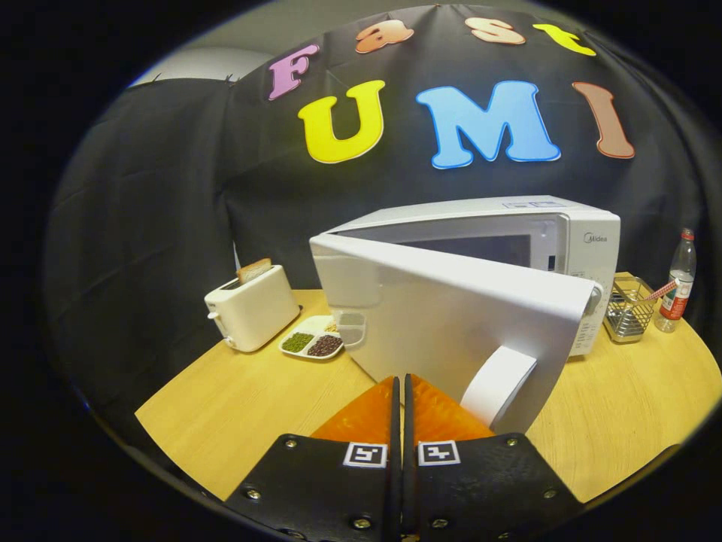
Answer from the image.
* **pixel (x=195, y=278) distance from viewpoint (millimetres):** 771
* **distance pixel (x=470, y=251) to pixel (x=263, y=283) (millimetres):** 448
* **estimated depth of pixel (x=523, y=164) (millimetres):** 451
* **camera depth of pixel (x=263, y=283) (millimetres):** 540
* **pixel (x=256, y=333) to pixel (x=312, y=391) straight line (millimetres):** 231
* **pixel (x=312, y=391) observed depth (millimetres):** 351
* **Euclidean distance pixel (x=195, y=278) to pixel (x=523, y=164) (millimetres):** 1110
